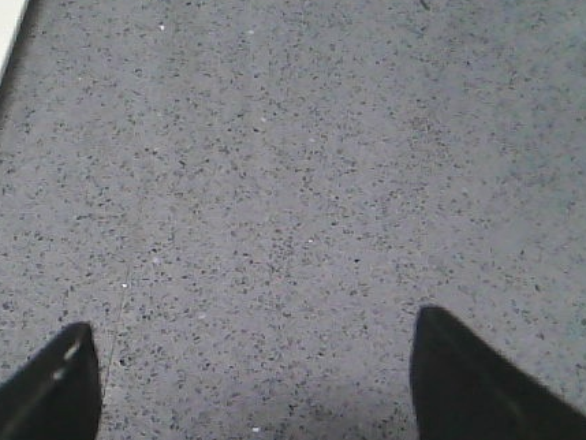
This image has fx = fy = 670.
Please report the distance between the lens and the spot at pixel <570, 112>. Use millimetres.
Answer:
432 mm
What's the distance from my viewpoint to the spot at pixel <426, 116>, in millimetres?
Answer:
419 mm
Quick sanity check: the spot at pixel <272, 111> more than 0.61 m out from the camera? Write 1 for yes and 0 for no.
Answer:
0
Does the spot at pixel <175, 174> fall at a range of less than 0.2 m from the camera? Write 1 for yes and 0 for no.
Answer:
0
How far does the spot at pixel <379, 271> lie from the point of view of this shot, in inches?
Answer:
14.3 in
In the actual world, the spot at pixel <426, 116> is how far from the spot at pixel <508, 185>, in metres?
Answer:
0.063 m
